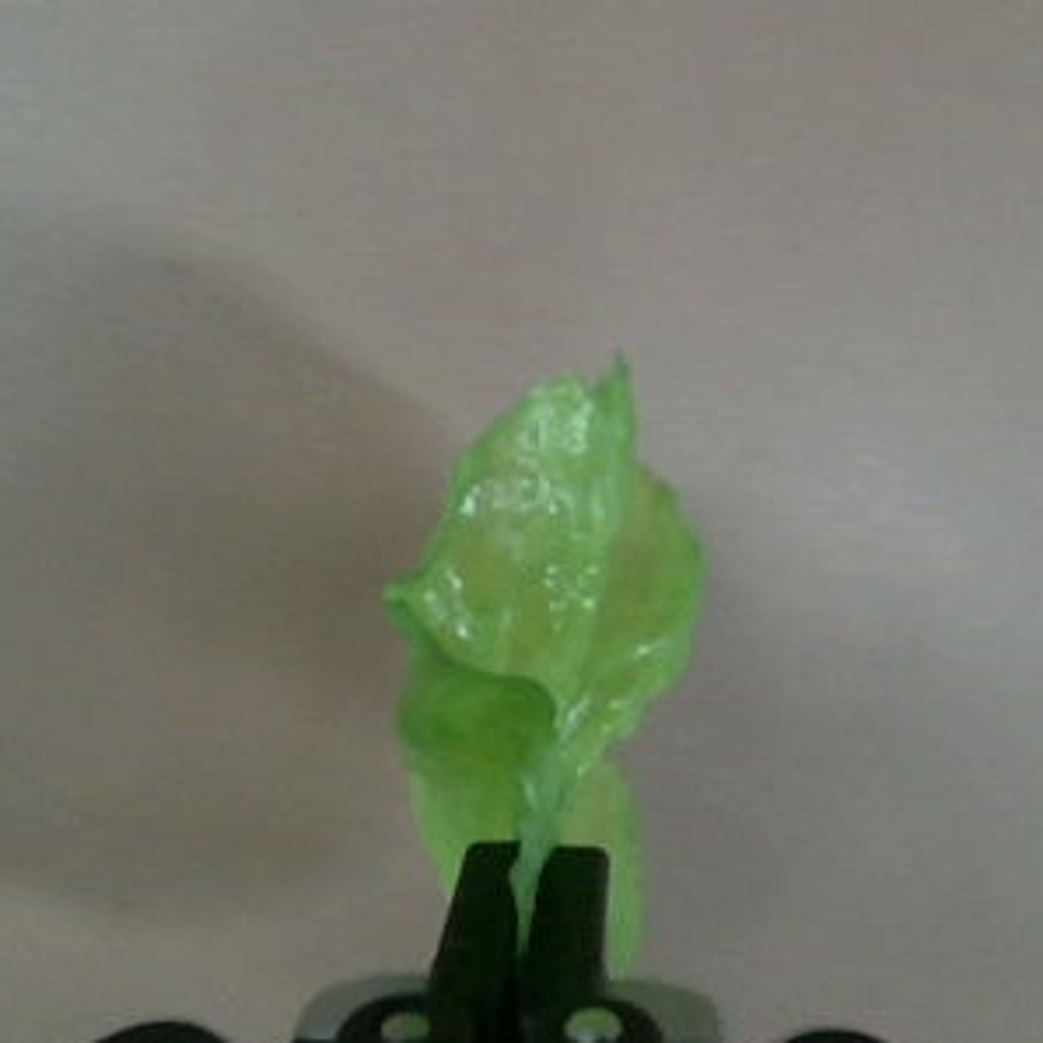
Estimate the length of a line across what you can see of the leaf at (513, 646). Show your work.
True size ≈ 3.5 cm
Opposite edges: (392, 624), (677, 677)
Size in the image = √((677 - 392)² + (677 - 624)²) = 290 px
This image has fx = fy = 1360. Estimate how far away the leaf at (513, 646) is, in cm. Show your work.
Depth = focal length × true size / size in the image = 1360 × 3.5 / 290 = 16.4 cm
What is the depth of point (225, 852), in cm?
27.5
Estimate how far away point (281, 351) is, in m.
0.267
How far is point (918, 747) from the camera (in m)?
0.318
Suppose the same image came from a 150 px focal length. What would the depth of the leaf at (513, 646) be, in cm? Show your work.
Depth = focal length × true size / size in the image = 150 × 3.5 / 290 = 1.8 cm
